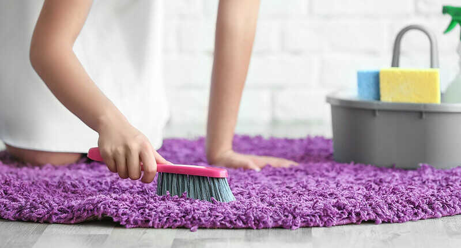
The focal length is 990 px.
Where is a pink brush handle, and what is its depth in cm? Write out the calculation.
Pixel: (174, 166)
Opposite edges: (86, 155), (227, 175)
Apparent span = sqrt((227 - 86)^2 + (175 - 155)^2) = 142 px
Real span: about 24.7 cm
Distance from the camera = focal length * real span / apparent span = 990 * 24.7 / 142 = 172.2 cm
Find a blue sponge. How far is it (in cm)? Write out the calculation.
Pixel: (368, 85)
Opposite edges: (366, 70), (370, 99)
Apparent span = sqrt((370 - 366)^2 + (99 - 70)^2) = 29 px
Real span: about 6.4 cm
Distance from the camera = focal length * real span / apparent span = 990 * 6.4 / 29 = 218.5 cm
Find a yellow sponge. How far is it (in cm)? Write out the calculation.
Pixel: (410, 85)
Opposite edges: (379, 83), (439, 87)
Apparent span = sqrt((439 - 379)^2 + (87 - 83)^2) = 60 px
Real span: about 12.8 cm
Distance from the camera = focal length * real span / apparent span = 990 * 12.8 / 60 = 211.2 cm
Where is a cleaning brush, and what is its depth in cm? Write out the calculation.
Pixel: (187, 180)
Opposite edges: (87, 155), (233, 195)
Apparent span = sqrt((233 - 87)^2 + (195 - 155)^2) = 151 px
Real span: about 26.9 cm
Distance from the camera = focal length * real span / apparent span = 990 * 26.9 / 151 = 176.4 cm
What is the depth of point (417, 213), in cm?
175.2
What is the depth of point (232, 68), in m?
2.193
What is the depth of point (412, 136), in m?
2.106
